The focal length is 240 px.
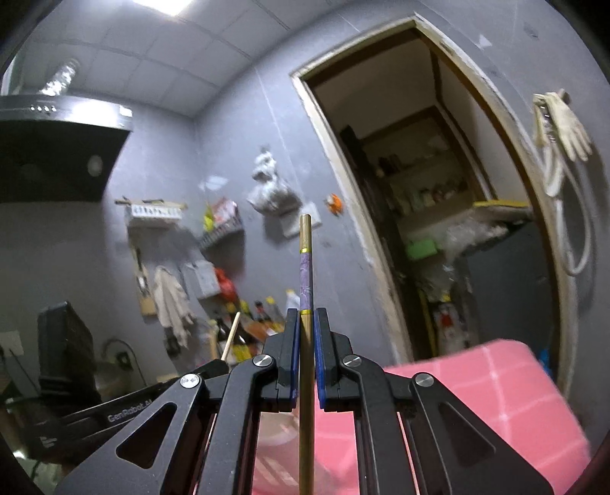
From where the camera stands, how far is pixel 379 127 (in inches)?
75.92

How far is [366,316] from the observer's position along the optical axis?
81.9cm

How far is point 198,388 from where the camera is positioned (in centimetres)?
6.2

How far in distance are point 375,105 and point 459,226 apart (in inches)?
52.71

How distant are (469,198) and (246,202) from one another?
1793mm

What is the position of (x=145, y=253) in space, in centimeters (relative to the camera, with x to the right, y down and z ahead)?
(-68.8, -0.3, 86.4)

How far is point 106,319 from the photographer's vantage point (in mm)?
628

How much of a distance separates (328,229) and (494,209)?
850 millimetres

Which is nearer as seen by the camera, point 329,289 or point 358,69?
point 329,289

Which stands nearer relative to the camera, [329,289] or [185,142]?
[329,289]

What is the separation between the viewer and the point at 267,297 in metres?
1.050

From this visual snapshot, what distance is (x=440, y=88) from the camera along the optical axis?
124.9cm

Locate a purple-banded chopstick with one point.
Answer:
(306, 274)

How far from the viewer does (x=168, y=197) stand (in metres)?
1.047

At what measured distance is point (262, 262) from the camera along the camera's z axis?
105.5 centimetres

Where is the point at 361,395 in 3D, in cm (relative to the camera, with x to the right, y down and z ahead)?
(1.9, 4.4, 6.3)

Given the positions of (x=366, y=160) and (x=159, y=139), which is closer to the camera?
(x=159, y=139)

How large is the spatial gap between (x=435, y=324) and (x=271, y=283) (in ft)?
4.527
